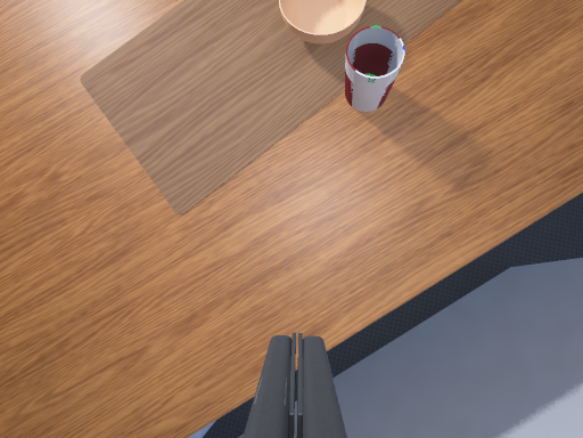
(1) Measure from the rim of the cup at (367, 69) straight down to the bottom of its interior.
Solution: 0.070 m.
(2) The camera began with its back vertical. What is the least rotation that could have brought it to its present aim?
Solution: 78°.
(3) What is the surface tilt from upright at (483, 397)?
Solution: 0°.
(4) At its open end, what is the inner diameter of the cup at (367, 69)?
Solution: 0.050 m.
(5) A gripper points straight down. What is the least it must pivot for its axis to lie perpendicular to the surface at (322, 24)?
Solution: 0°.
